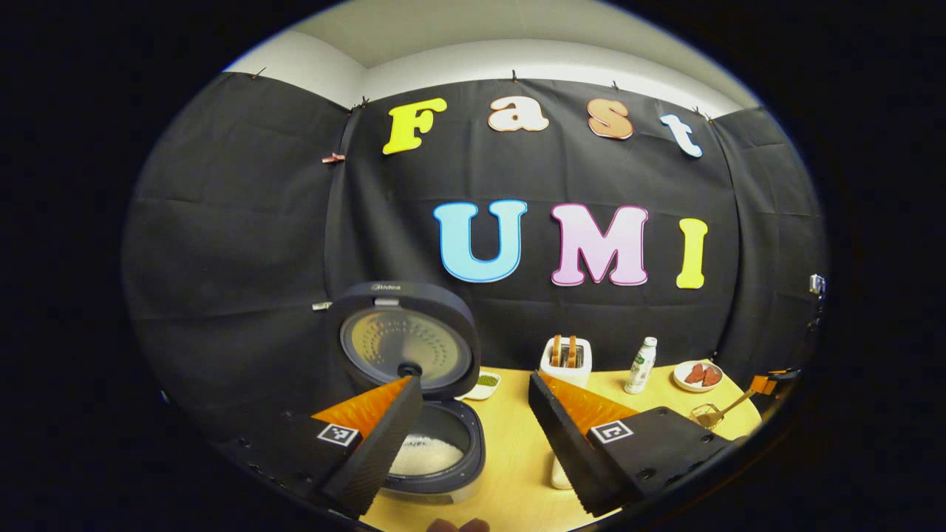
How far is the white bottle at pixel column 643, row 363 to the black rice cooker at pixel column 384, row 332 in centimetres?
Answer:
Roughly 62.3 cm.
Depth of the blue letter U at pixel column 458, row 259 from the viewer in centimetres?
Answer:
Roughly 82.5 cm.
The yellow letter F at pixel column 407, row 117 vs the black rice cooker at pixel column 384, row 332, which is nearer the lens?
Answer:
The black rice cooker.
